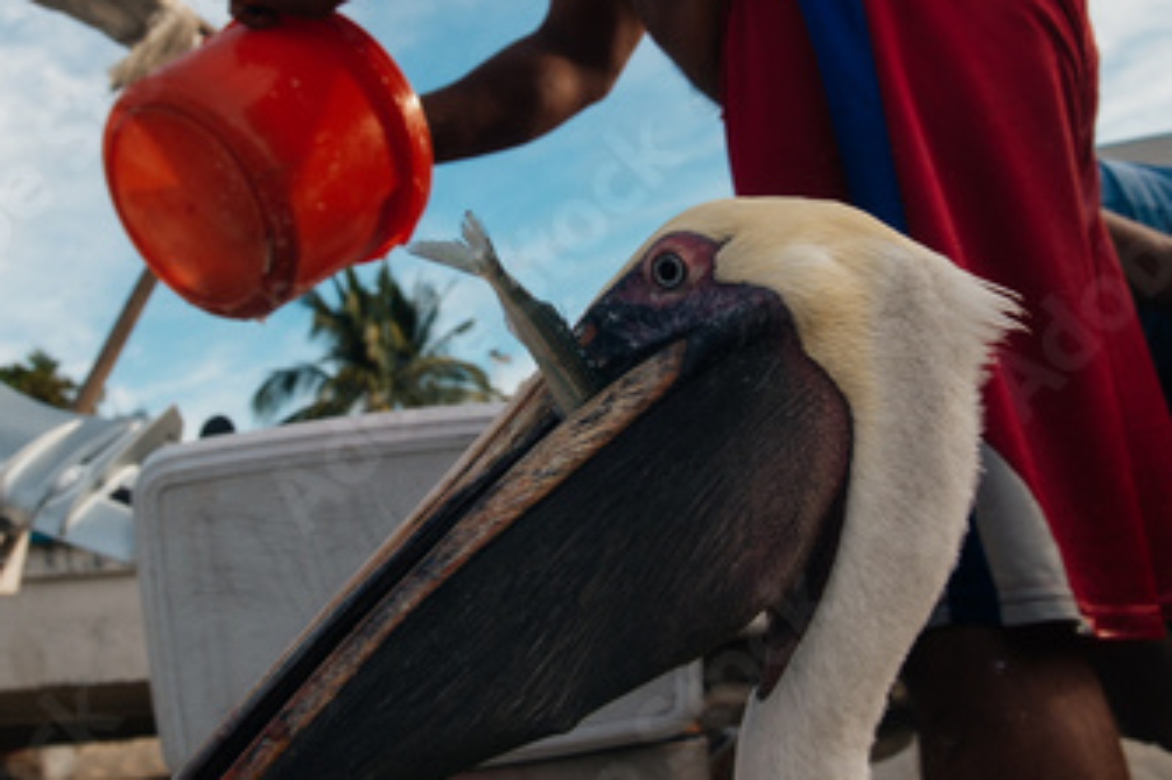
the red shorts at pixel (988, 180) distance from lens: 94.6 centimetres
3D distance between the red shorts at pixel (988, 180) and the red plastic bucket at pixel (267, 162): 54.9 centimetres
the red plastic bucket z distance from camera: 111.8 centimetres
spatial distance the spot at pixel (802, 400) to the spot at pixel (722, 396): 5.1 centimetres
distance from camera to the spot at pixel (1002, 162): 94.6 centimetres
